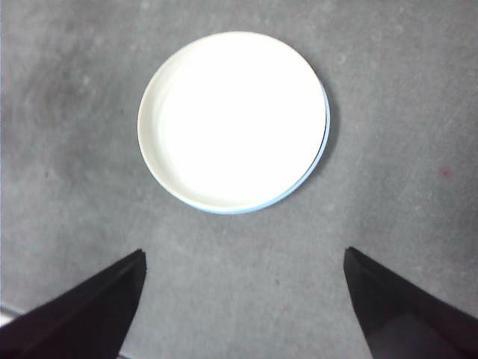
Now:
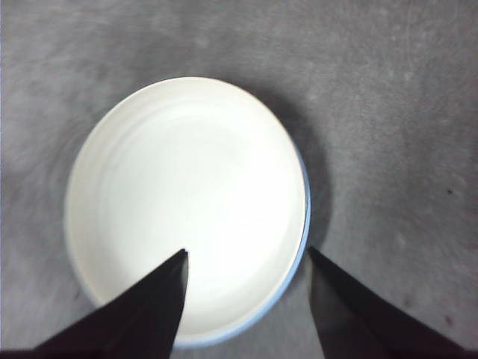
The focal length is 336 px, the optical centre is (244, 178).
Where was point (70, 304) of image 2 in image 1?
[41, 179]
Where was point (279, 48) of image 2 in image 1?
[194, 10]
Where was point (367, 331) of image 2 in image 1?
on the gripper
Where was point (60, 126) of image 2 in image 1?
[33, 65]
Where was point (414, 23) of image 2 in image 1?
out of view
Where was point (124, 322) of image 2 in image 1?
on the gripper
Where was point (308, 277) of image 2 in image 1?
on the gripper
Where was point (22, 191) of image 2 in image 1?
out of view
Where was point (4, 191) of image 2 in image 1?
out of view
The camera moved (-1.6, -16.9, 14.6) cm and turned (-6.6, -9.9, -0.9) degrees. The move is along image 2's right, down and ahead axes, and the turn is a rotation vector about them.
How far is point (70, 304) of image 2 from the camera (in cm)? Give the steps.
Match in image 1: (41, 179)
Lens distortion: small
Corrected for the turn = (41, 179) rotated by (6.6, 9.9, 0.9) degrees = (113, 139)
Parallax in y = 139 - 304 = -165 px
Pixels from centre = 139 - 178 = -39 px
Depth = (focal length × move down - pixels from centre × move ahead) / parallax = (336 × (-16.9) - (-39) × 14.6) / (-165) = (-5678.4 - (-569.4)) / (-165) = -5109 / (-165) = 31.0 cm
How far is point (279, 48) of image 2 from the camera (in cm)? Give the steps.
Match in image 1: (194, 10)
Lens distortion: small
Corrected for the turn = (194, 10) rotated by (6.6, 9.9, 0.9) degrees = (254, -40)
Parallax in y = -40 - 48 = -88 px
Pixels from centre = -40 - 178 = -218 px
Depth = (focal length × move down - pixels from centre × move ahead) / parallax = (336 × (-16.9) - (-218) × 14.6) / (-88) = (-5678.4 - (-3182.8)) / (-88) = -2495.6 / (-88) = 28.4 cm
